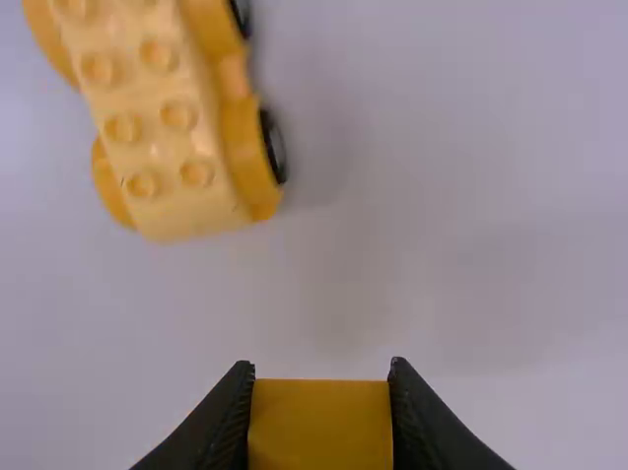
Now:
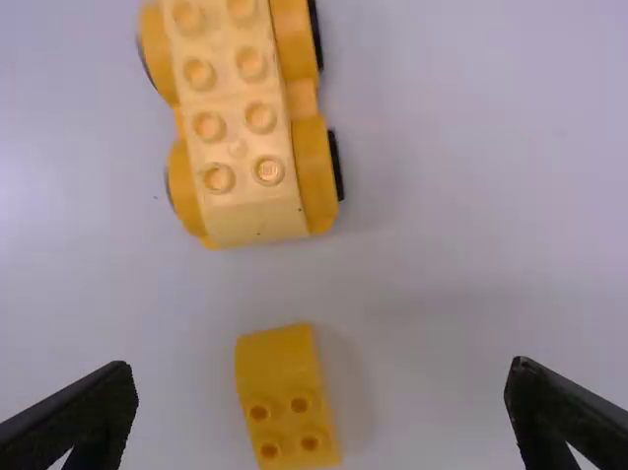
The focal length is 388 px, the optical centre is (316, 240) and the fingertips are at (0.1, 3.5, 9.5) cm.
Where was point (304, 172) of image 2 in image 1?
[236, 163]
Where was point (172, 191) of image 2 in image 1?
[99, 191]
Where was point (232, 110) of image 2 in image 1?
[145, 110]
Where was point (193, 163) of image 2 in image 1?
[114, 168]
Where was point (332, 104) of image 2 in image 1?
[267, 73]
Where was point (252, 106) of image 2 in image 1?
[167, 105]
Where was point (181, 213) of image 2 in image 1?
[113, 209]
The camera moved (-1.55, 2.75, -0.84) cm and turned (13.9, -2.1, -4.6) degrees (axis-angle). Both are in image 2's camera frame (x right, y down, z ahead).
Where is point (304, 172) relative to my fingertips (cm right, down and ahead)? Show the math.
In image 1: (236, 163)
Lens distortion: small
Corrected for the turn = (236, 163) rotated by (-13.9, 2.1, 4.6) degrees = (255, 253)
Shift in y = 253 - 172 = 81 px
Pixels from centre = 253 - 240 = 13 px
Depth = (focal length · move down - pixels from centre · move ahead) / shift = (388 · 2.75 - 13 · (-0.84)) / 81 = (1067 - (-10.92)) / 81 = 1077.92 / 81 = 13.3 cm
Right of the camera = (x - centre x) · depth / focal length = (304 - 316) · 13.3 / 388 = -0.4 cm
Down from the camera = (y - centre y) · depth / focal length = (172 - 240) · 13.3 / 388 = -2.3 cm
From the fingertips = (right, down, depth) - fingertips = (-0.4, -2.3, 13.3) - (0.1, 3.5, 9.5) = (-0.5, -5.8, 3.8) cm
Would closing now pinch that exact spot? no
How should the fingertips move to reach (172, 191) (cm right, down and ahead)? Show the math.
In image 1: (99, 191)
Lens distortion: small
Corrected for the turn = (99, 191) rotated by (-13.9, 2.1, 4.6) degrees = (119, 269)
Shift in y = 269 - 191 = 78 px
Pixels from centre = 269 - 240 = 29 px
Depth = (focal length · move down - pixels from centre · move ahead) / shift = (388 · 2.75 - 29 · (-0.84)) / 78 = (1067 - (-24.36)) / 78 = 1091.36 / 78 = 14.0 cm
Right of the camera = (x - centre x) · depth / focal length = (172 - 316) · 14.0 / 388 = -5.2 cm
Down from the camera = (y - centre y) · depth / focal length = (191 - 240) · 14.0 / 388 = -1.8 cm
From the fingertips = (right, down, depth) - fingertips = (-5.2, -1.8, 14.0) - (0.1, 3.5, 9.5) = (-5.3, -5.3, 4.5) cm
Would closing now pinch that exact spot? no
